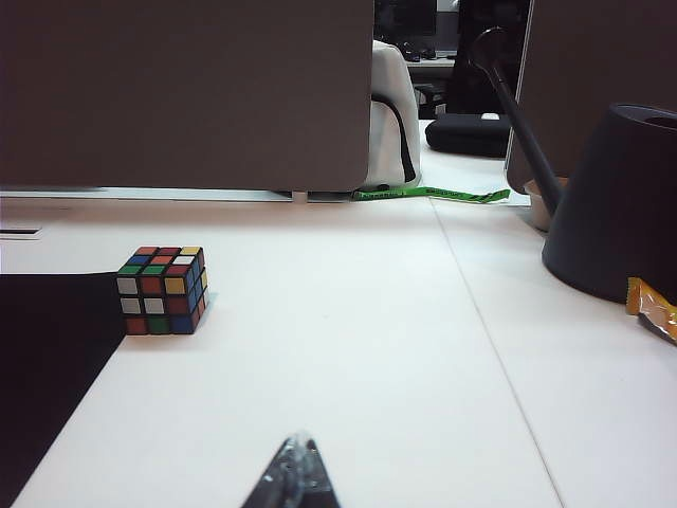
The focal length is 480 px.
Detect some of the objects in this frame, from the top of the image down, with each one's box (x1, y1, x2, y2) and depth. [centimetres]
- gray desk divider: [0, 0, 372, 192], 64.9 cm
- gray desk divider: [507, 0, 677, 193], 61.9 cm
- black watering can: [470, 28, 677, 303], 46.1 cm
- white backpack: [361, 41, 421, 190], 73.8 cm
- black office chair: [414, 81, 446, 120], 337.2 cm
- black case: [425, 113, 510, 158], 101.2 cm
- beige pot: [524, 177, 568, 232], 63.8 cm
- green lanyard: [352, 186, 510, 203], 75.9 cm
- rubik's cube: [116, 247, 208, 335], 39.6 cm
- black mat: [0, 273, 125, 507], 40.8 cm
- orange snack wrapper: [626, 277, 677, 345], 43.0 cm

